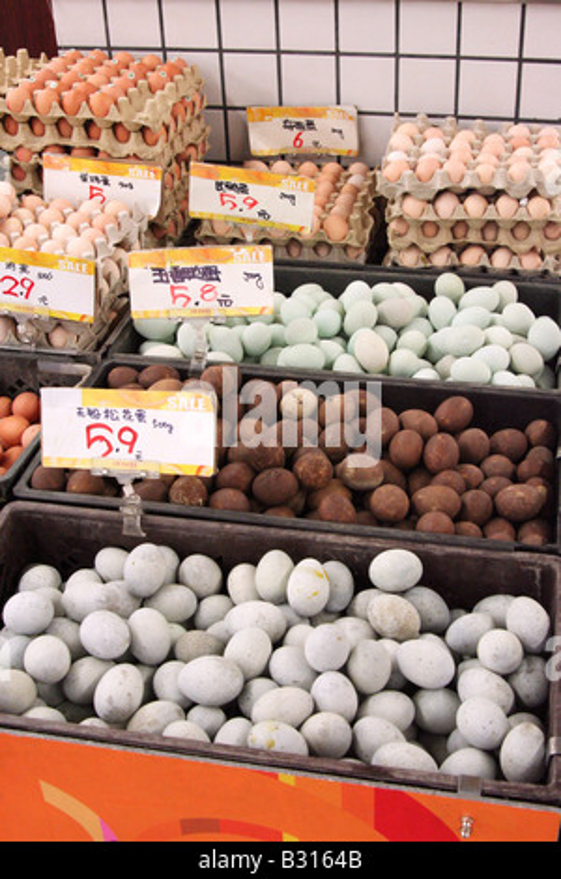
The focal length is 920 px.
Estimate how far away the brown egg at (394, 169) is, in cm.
237.3
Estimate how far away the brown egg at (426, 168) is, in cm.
234.8
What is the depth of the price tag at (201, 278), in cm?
205.3
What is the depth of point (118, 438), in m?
1.618
